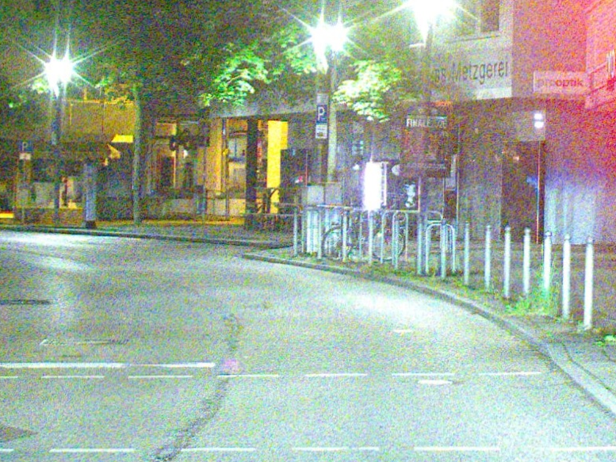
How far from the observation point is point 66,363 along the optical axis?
23.5 metres

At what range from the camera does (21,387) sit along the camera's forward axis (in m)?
20.9

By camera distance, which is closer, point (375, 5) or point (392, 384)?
point (392, 384)

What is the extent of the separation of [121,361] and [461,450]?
26.5 ft

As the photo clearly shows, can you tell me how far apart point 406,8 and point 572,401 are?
42.0 metres

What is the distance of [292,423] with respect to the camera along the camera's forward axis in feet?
58.2

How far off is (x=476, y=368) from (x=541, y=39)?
38346 mm

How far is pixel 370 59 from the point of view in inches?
2481

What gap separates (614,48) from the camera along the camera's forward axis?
52.3 metres

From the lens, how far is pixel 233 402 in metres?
19.3

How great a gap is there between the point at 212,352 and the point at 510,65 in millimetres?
37401

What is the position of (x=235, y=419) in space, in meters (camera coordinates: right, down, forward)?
(-0.48, 1.23, 17.87)

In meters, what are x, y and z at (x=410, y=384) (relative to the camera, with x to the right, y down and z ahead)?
(0.78, 1.17, 20.76)

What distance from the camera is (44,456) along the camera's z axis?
15593mm

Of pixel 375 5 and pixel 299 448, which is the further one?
pixel 375 5

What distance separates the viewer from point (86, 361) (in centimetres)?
2341

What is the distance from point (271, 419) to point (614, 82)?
3487 cm

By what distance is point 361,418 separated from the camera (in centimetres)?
1785

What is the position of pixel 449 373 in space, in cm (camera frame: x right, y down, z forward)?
(115, 115, 2211)

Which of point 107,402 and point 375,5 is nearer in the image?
point 107,402

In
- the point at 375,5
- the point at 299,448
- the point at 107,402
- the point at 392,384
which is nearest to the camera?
the point at 299,448

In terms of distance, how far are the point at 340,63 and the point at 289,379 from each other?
39.1 m

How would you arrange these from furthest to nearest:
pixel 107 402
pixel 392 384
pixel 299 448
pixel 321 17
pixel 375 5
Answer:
pixel 375 5
pixel 321 17
pixel 392 384
pixel 107 402
pixel 299 448
